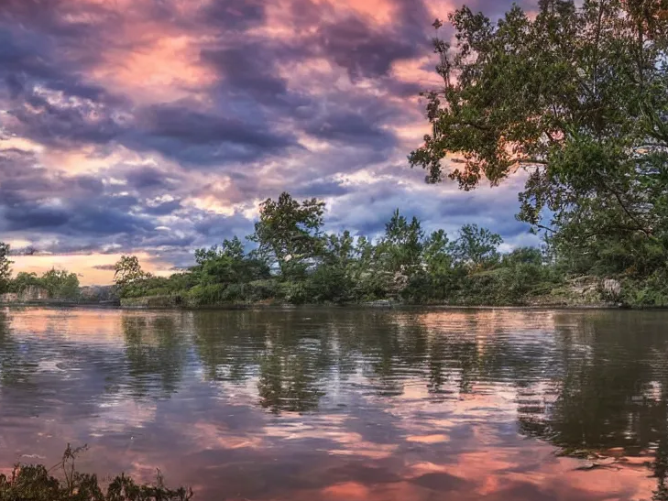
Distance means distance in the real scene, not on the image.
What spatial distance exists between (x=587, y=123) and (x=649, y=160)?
7.29 feet

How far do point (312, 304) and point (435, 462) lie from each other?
69.2 meters

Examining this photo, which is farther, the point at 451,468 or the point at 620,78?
the point at 620,78

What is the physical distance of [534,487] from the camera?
7.23 m

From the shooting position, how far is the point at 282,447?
8.75m

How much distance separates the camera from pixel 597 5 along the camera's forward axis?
49.9 feet

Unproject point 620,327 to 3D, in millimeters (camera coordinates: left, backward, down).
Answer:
(-14546, -35143, 3916)

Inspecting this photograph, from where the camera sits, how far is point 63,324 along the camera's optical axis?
36.7 m

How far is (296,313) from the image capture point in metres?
54.2

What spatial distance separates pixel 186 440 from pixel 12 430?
2662mm

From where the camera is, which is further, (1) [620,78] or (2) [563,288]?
(2) [563,288]

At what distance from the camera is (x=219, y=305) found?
75.2 meters

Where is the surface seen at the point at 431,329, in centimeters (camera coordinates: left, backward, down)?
(-467, -3289, 381)

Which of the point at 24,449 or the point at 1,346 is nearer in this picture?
the point at 24,449

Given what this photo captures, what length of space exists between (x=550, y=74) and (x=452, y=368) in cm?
724

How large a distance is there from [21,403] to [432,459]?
746 cm

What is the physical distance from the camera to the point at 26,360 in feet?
59.5

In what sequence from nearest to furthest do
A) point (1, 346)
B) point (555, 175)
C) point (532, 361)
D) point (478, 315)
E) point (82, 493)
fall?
point (82, 493) → point (555, 175) → point (532, 361) → point (1, 346) → point (478, 315)

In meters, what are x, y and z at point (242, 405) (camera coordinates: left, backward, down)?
(1.60, -11.64, 2.69)

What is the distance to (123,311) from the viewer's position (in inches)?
2276

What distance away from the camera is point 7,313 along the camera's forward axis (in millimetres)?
52120

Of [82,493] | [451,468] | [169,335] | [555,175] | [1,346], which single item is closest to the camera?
[82,493]

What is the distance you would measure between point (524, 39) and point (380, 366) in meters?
8.47
